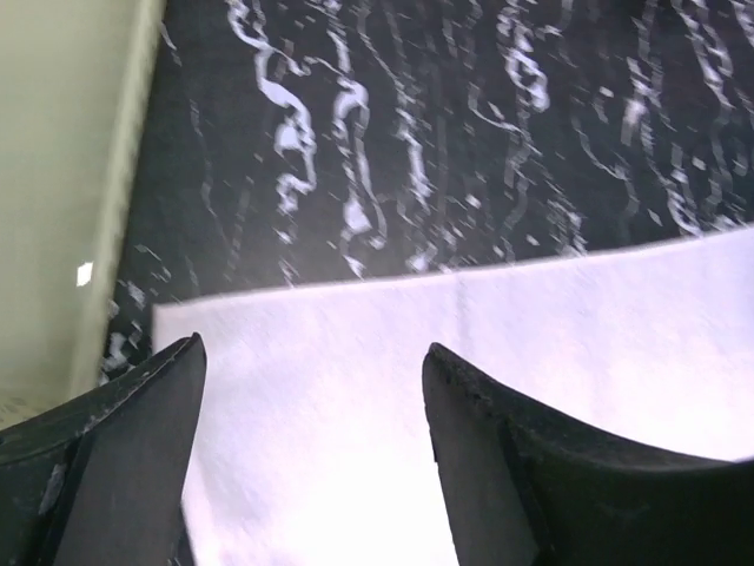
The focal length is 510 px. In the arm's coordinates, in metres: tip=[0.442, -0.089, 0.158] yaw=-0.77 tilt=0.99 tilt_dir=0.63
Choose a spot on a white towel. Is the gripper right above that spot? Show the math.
White towel: at (661, 339)
Spot straight below the gripper: (251, 345)
Gap right in the image ≈ 0.284 m
Gap up in the image ≈ 0.003 m
Image right, in the arm's axes = (cos(yaw), sin(yaw)) = (cos(-0.77), sin(-0.77)) = (0.718, -0.696)
Image up, in the arm's axes = (-sin(yaw), cos(yaw)) = (0.696, 0.718)
Move = gap right × image right + gap up × image up = 0.284 × (0.718, -0.696) + 0.003 × (0.696, 0.718) = (0.206, -0.196) m
Goal = tip + move = (0.442, -0.089) + (0.206, -0.196) = (0.648, -0.285) m
Length of the move = √(0.206² + (-0.196)²) = 0.284 m
Lined up (within 0.02 m)? 0.284 ≥ 0.02, so no
